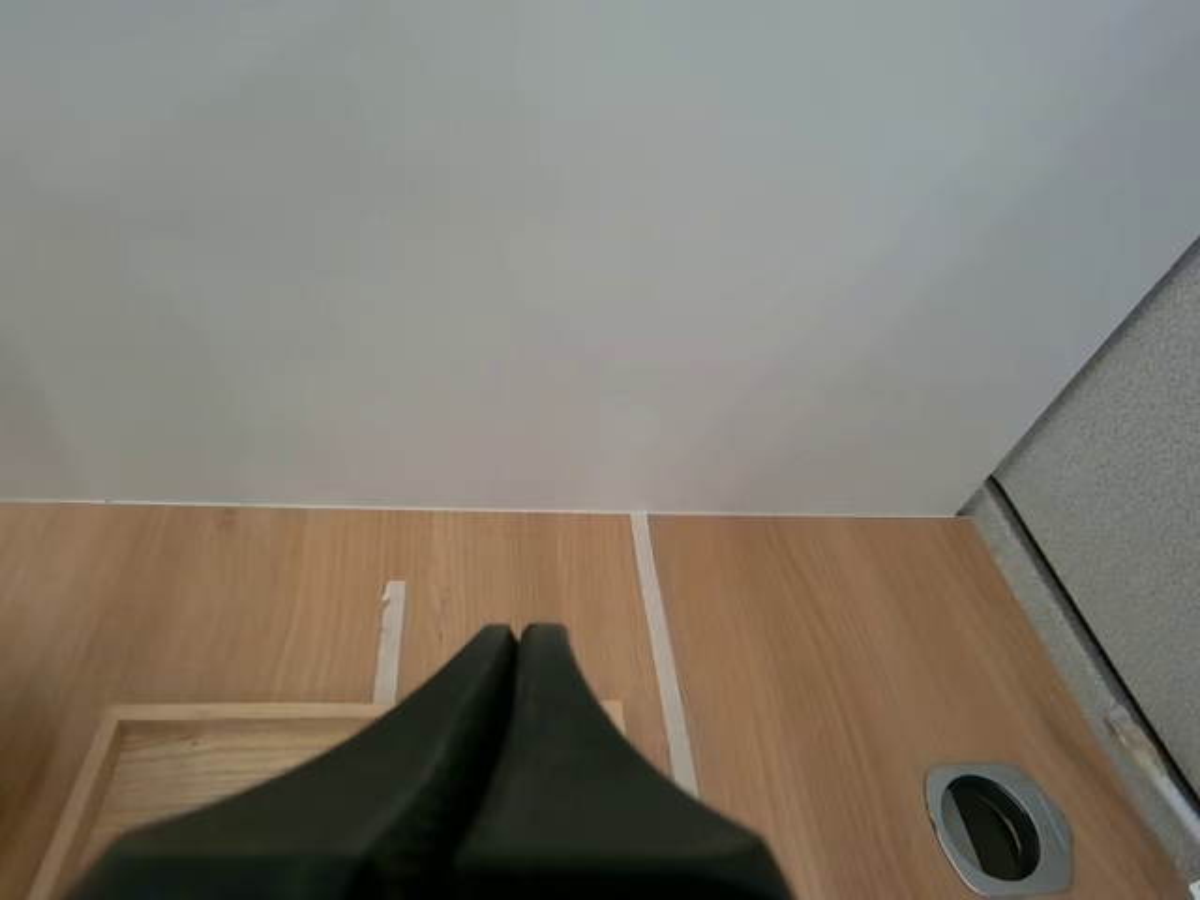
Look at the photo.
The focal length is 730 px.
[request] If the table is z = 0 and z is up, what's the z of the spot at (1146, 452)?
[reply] 147 mm
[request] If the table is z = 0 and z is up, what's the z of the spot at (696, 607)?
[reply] 0 mm
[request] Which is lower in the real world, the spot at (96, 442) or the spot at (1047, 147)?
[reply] the spot at (96, 442)
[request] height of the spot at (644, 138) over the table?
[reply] 272 mm
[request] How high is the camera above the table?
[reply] 396 mm
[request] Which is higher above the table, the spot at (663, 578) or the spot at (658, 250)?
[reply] the spot at (658, 250)
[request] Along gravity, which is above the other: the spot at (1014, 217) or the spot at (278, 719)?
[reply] the spot at (1014, 217)
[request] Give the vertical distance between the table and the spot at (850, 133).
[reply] 285 mm
